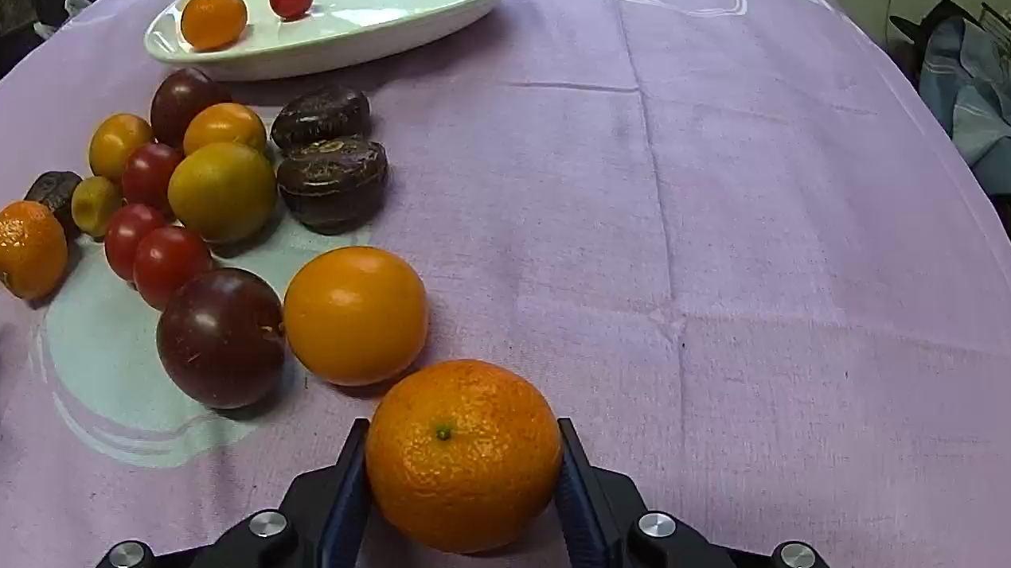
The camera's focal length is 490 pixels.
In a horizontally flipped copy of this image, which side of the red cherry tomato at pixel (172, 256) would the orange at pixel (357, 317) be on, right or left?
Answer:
left
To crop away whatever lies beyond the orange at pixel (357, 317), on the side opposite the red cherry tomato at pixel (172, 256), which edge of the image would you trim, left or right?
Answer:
right
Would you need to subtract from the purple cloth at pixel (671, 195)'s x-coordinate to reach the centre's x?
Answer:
yes
